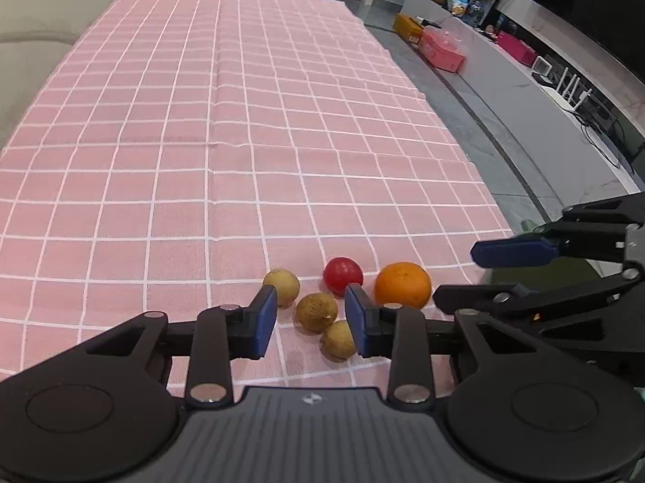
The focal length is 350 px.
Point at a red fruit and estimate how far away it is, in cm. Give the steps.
Location: (341, 272)
Opposite edges: (325, 284), (358, 265)
Span in pixels = √((358 − 325)² + (284 − 265)²) = 38 px
True span ≈ 2.9 cm
Distance from the camera = focal length × true span / span in pixels = 350 × 2.9 / 38 = 26.7 cm
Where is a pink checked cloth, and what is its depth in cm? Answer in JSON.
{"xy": [217, 135], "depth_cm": 35.4}
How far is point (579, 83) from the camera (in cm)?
128.2
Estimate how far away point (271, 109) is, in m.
0.41
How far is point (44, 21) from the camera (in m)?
0.48
